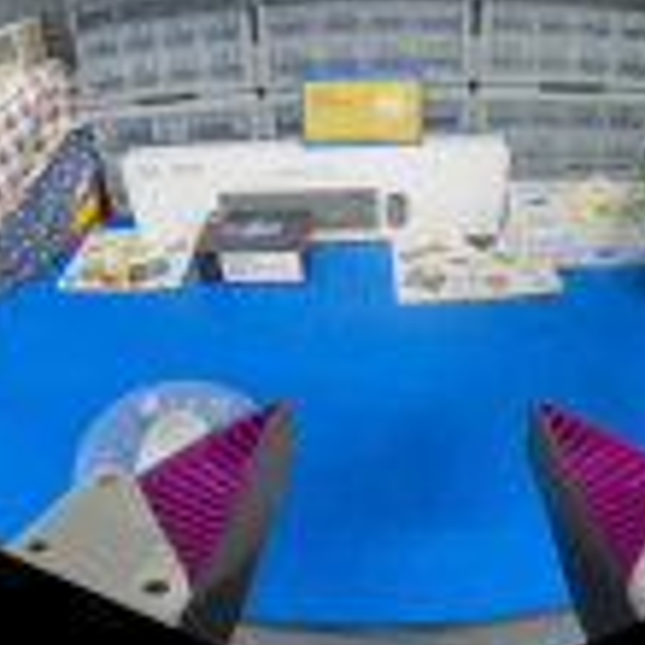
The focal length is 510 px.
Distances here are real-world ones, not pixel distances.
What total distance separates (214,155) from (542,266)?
1.495ft

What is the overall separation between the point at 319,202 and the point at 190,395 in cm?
31.0

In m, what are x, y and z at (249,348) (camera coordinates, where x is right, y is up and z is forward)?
(-0.083, -0.031, 0.576)

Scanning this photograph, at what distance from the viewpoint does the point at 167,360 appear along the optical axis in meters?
0.571

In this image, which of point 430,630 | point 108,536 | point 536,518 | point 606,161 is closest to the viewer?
point 108,536

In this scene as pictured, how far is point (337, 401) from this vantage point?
51.1 cm

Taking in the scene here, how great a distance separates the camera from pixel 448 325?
1.865 feet

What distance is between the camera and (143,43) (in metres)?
0.609

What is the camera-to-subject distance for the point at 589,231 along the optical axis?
0.573 m

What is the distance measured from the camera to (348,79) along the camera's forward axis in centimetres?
55.6

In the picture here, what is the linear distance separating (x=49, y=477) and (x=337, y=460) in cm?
29.7

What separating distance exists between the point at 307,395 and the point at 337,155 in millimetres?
303

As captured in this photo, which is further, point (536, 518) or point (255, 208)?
point (255, 208)

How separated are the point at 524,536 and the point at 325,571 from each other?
0.530ft

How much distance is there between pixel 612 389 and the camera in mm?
465

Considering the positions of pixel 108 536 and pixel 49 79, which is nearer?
pixel 108 536

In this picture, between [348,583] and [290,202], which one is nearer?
[348,583]

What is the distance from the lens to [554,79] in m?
0.580

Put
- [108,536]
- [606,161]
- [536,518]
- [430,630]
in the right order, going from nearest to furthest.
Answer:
[108,536], [430,630], [536,518], [606,161]

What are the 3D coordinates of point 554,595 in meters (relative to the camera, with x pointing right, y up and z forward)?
(0.165, -0.227, 0.330)

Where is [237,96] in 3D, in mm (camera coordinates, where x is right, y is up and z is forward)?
(-124, 300, 646)

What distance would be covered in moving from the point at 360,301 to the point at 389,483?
9.72 inches

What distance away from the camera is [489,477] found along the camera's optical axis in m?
0.424
